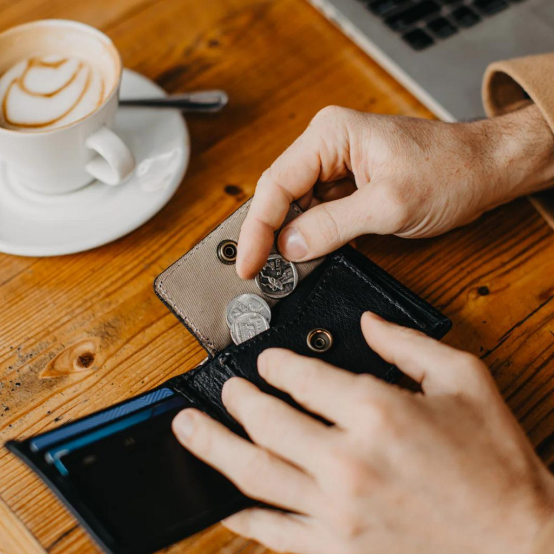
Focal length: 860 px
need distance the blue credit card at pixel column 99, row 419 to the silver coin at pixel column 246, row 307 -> About 10.4 centimetres, straight-line.
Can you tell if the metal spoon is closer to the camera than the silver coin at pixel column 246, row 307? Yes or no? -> no
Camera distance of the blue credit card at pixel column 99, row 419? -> 43.5 centimetres, roughly.
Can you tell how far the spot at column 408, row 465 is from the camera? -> About 40.9 centimetres.
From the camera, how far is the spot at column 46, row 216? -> That's 53.8 centimetres.
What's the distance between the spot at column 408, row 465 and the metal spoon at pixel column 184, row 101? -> 30.2 centimetres or so.
